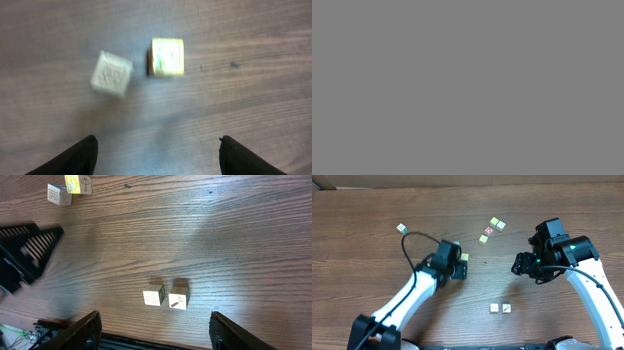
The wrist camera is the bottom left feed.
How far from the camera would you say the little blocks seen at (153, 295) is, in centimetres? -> 28.7 cm
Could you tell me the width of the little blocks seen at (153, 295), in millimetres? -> 42 mm
